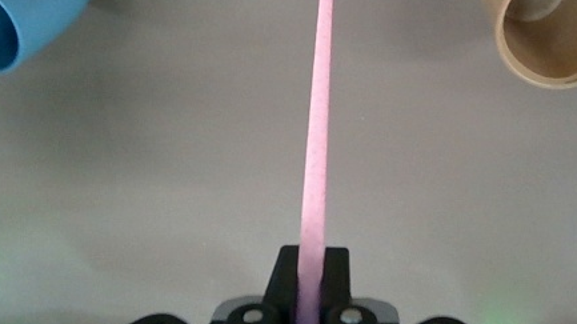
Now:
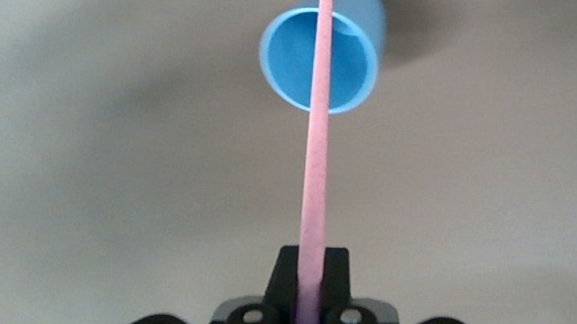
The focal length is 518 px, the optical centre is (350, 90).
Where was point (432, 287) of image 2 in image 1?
[109, 240]
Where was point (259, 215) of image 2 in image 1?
out of view
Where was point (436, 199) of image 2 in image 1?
[122, 162]
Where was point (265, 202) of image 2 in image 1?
out of view
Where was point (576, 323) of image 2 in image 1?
[224, 297]
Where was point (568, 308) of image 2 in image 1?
[219, 283]
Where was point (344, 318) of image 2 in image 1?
on the gripper
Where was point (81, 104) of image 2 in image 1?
out of view
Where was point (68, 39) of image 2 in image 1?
out of view
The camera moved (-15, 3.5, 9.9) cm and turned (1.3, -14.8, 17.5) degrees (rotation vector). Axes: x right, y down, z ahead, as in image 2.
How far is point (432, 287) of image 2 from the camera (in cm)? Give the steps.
In image 1: (109, 240)
Lens distortion: small
With the camera's turn undone = (109, 240) rotated by (-1.3, 14.8, -17.5) degrees = (307, 284)
Disparity in x = 307 - 432 = -125 px
Pixels from centre = 307 - 350 = -43 px
Depth = (focal length · move right - pixels from centre · move ahead) / disparity = (518 · (-15) - (-43) · 9.9) / (-125) = (-7770 - (-425.7)) / (-125) = -7344.3 / (-125) = 58.8 cm
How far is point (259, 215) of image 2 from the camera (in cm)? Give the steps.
In image 1: out of view, so can't triangulate
Estimated depth ≈ 57.1 cm
